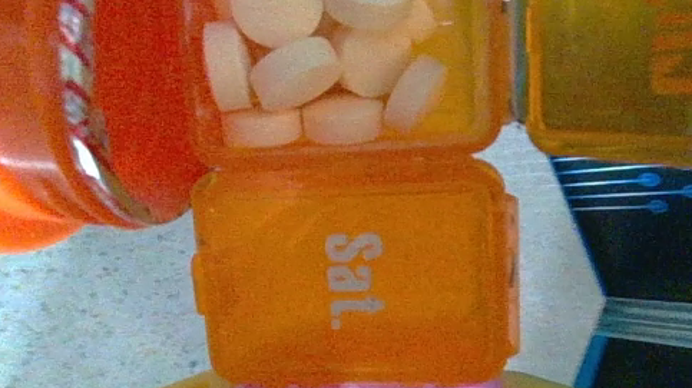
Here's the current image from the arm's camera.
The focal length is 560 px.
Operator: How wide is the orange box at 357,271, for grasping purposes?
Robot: approximately 2.8 cm
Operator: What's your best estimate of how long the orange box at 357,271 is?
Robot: approximately 4.0 cm
